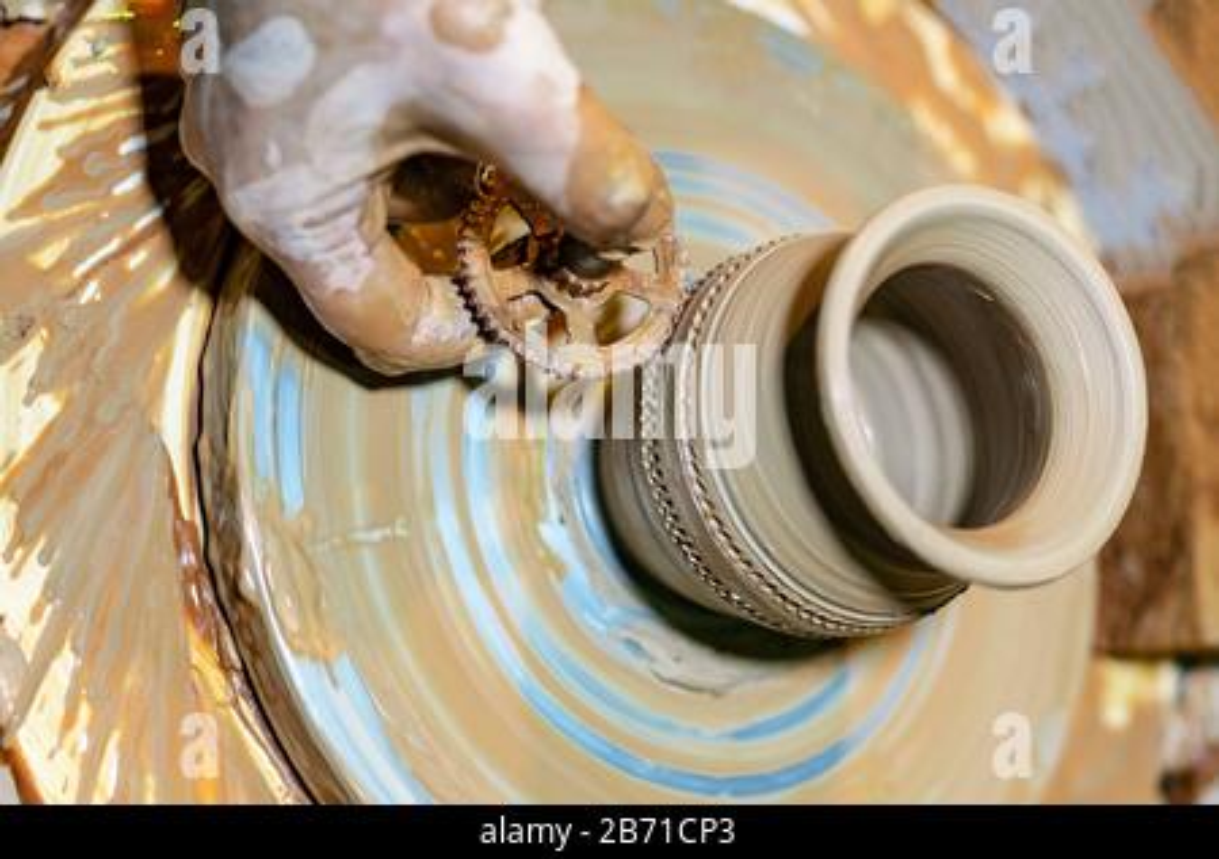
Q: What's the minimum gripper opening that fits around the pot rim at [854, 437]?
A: 9.8 centimeters
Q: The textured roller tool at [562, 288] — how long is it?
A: 6.1 centimeters
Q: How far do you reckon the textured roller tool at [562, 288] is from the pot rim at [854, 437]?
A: 10.4 centimeters
